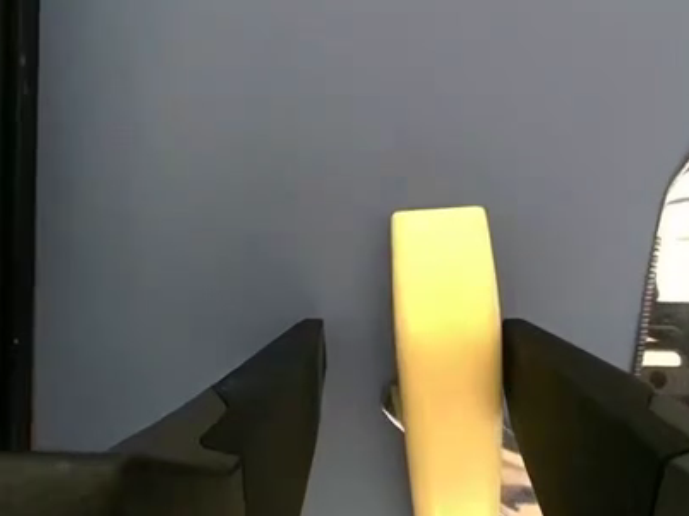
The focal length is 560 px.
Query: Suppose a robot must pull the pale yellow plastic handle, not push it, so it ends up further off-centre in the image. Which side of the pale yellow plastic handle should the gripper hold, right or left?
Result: Right.
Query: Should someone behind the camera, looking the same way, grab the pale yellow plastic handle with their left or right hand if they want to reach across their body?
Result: Left.
